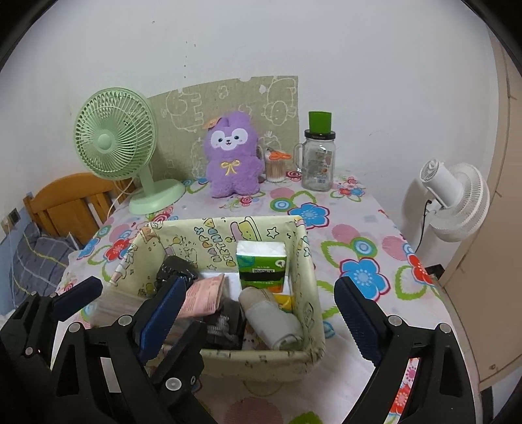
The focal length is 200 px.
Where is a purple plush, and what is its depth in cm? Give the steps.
Location: (234, 168)
Endpoints: (206, 156), (256, 152)
Span in the image = sqrt((256 - 206)**2 + (156 - 152)**2) = 50 px
Real span ~ 12.1 cm
Distance = focal length * real span / span in the image = 200 * 12.1 / 50 = 48.4 cm
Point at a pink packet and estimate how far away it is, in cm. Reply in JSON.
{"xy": [204, 296], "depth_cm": 18.1}
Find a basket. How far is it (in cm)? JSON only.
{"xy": [207, 242], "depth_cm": 23.7}
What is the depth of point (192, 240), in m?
0.237
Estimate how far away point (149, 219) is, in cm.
42.9
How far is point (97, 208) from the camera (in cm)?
61.6
